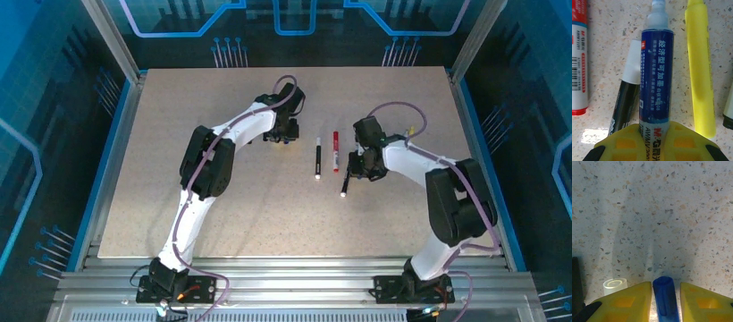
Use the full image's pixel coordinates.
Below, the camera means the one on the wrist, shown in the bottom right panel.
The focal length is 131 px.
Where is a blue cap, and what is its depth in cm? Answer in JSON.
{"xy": [664, 295], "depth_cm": 8.9}
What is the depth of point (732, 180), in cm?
9.2
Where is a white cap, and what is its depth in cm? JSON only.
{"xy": [615, 284], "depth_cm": 9.1}
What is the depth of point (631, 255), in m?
0.093
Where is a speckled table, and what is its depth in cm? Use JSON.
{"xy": [690, 211], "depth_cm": 9.2}
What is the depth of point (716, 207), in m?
0.093
